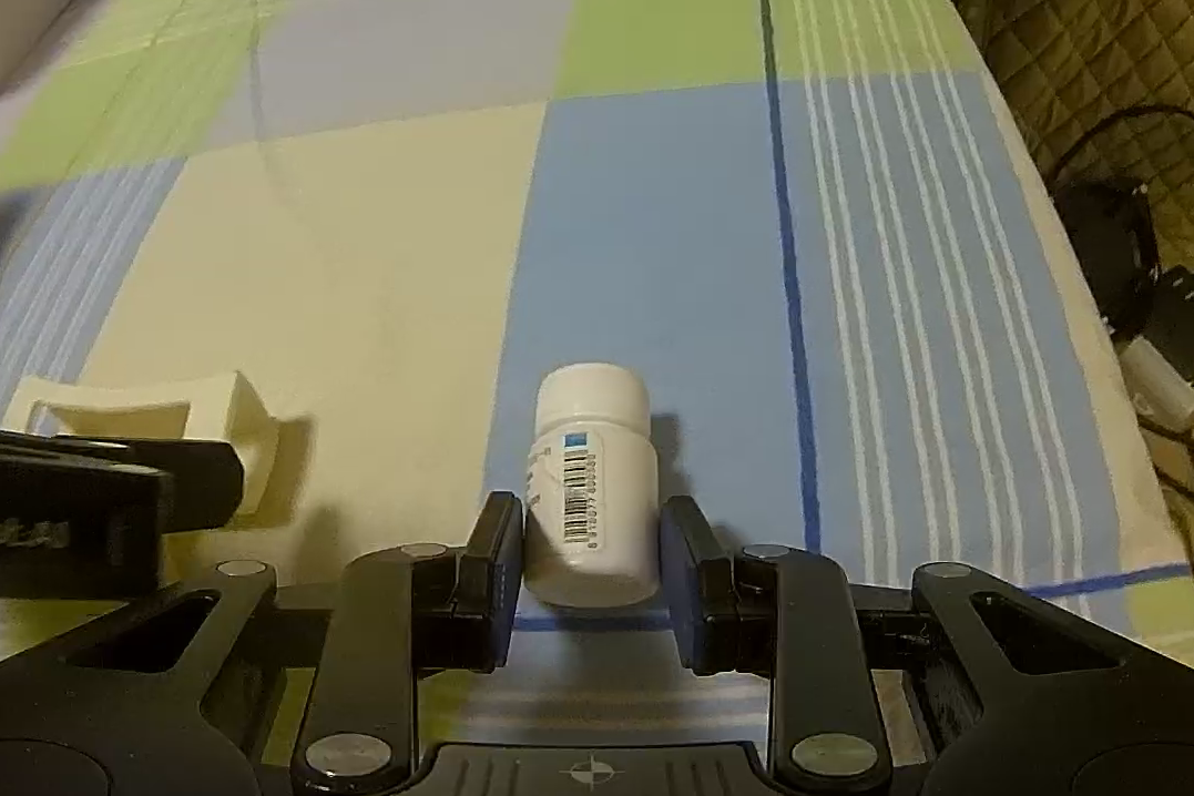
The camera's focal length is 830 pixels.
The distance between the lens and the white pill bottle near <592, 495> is 136 millimetres.
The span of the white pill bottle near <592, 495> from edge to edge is 23 millimetres.
